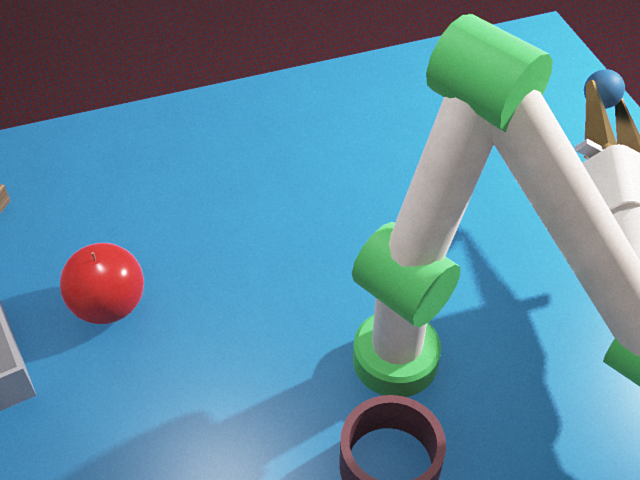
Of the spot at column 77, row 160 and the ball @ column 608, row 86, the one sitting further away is the spot at column 77, row 160.
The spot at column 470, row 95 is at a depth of 63.0 centimeters.
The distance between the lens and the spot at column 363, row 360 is 81.7 centimeters.
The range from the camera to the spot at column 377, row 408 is 77.7 centimeters.
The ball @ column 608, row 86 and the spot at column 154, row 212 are 50.5 centimeters apart.
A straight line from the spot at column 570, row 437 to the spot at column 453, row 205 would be 27.3 centimeters long.
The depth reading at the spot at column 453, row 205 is 68.4 centimeters.
